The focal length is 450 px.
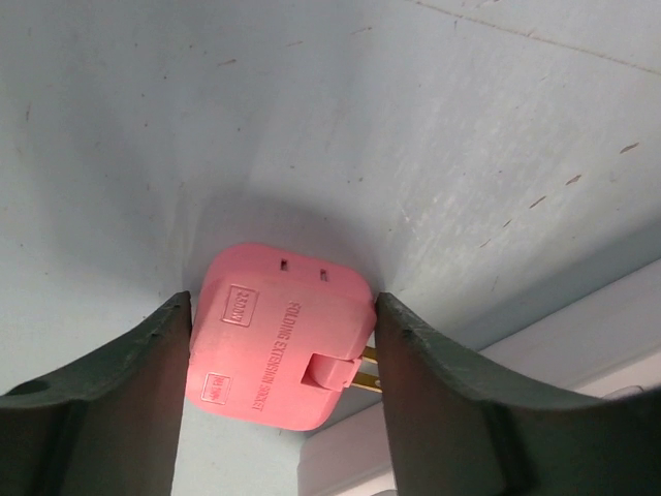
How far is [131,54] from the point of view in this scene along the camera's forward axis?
4.34 inches

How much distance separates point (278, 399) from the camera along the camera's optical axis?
14.7 cm

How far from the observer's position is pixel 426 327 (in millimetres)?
112

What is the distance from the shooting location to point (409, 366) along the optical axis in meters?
0.103

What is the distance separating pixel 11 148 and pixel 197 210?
56 mm

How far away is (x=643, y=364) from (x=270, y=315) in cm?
10.7

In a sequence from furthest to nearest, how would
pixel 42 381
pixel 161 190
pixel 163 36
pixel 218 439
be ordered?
pixel 218 439 → pixel 161 190 → pixel 163 36 → pixel 42 381

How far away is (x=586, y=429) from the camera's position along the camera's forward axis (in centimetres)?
4.7

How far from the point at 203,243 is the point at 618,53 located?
0.124 metres

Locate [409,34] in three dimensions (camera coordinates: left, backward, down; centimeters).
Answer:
(-1.9, -11.2, -5.3)

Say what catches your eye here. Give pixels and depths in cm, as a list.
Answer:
- pink folding plug adapter [280,347]: 13.7 cm

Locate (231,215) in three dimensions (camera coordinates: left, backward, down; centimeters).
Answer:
(3.1, -13.5, -1.0)

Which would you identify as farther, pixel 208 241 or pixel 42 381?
pixel 208 241

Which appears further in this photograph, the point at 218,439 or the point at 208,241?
the point at 218,439

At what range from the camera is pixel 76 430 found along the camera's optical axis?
0.061 metres

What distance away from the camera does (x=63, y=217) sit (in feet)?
0.436

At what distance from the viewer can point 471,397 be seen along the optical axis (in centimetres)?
6.8

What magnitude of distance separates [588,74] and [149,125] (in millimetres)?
117
